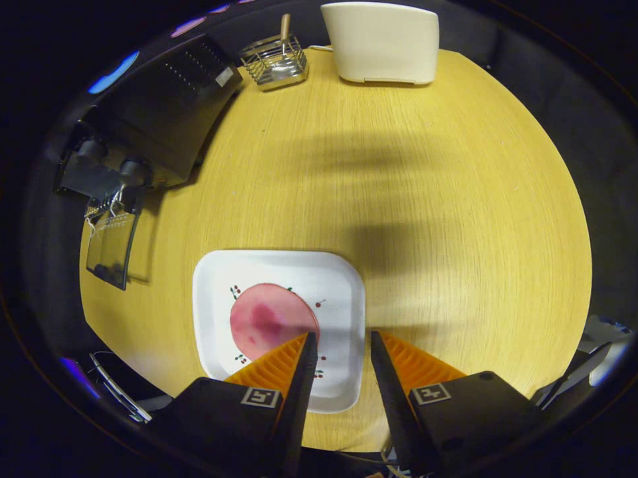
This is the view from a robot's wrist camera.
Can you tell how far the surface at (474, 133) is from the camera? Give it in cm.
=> 15.1
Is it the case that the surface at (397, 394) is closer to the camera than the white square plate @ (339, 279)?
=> Yep.
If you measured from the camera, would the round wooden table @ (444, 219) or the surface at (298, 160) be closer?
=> round wooden table @ (444, 219)
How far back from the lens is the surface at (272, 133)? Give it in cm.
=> 21.9
